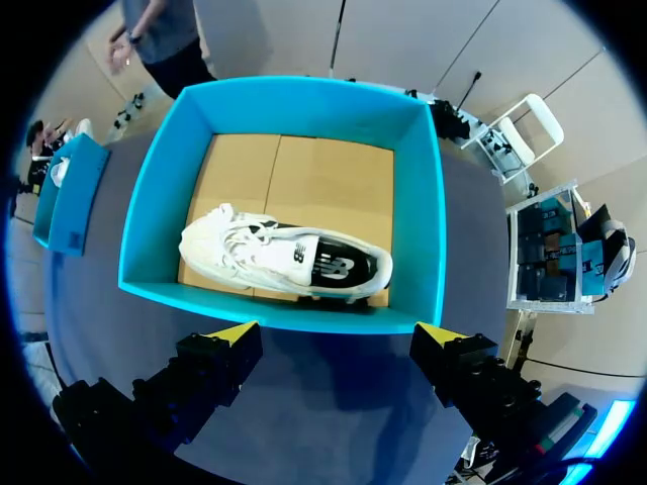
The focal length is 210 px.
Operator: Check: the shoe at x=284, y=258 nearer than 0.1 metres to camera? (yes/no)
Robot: no
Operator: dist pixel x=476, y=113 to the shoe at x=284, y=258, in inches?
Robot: 82.4 inches
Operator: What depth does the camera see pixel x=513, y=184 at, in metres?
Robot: 1.448 metres
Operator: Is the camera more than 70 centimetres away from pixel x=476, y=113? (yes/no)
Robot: yes
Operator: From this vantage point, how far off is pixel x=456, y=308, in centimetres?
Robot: 34.4 centimetres
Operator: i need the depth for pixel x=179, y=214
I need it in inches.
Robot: 10.9 inches
